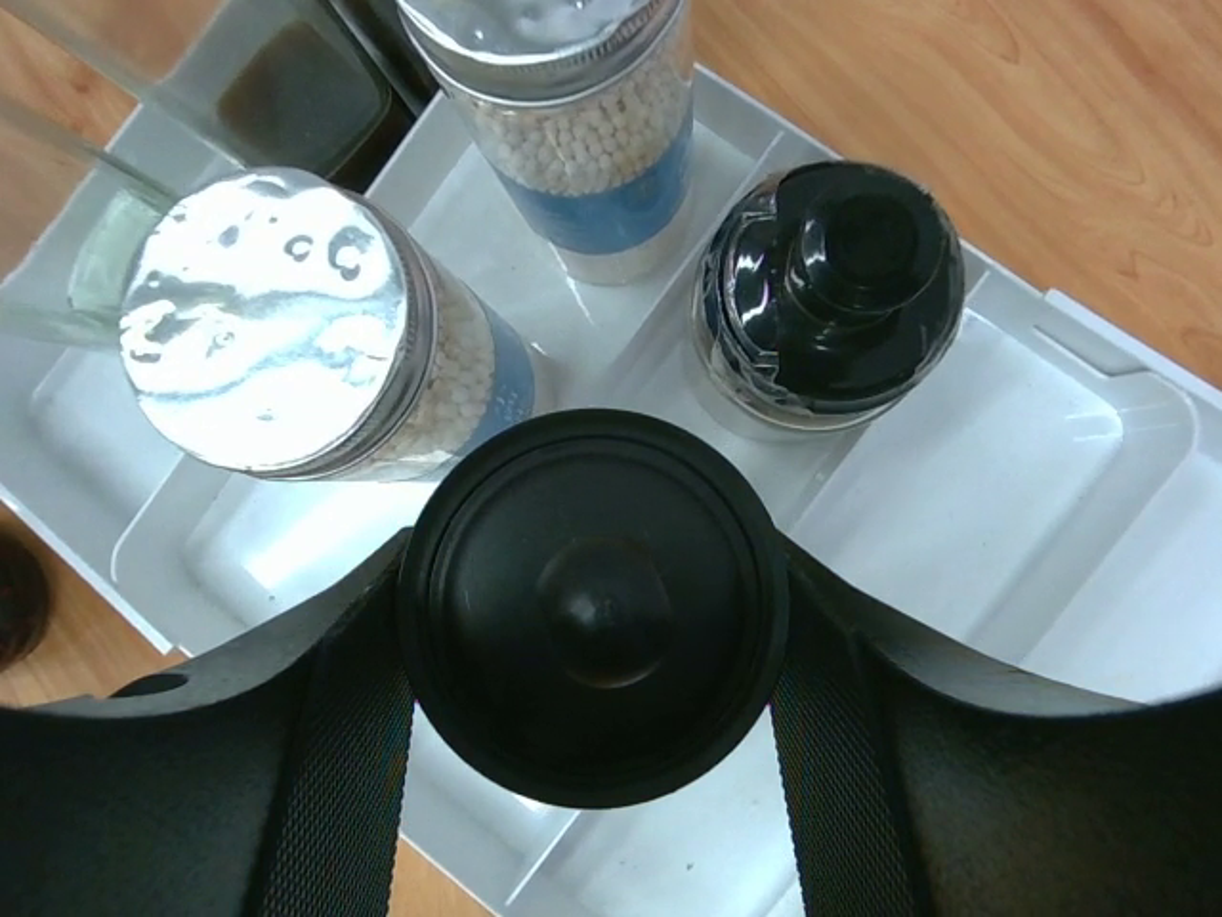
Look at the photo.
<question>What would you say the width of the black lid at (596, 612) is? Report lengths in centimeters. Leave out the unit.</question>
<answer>5.9</answer>
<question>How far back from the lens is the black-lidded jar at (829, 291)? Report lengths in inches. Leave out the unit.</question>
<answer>5.6</answer>
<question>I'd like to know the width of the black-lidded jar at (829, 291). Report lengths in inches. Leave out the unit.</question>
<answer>2.2</answer>
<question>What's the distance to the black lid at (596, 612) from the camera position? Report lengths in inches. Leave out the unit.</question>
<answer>4.1</answer>
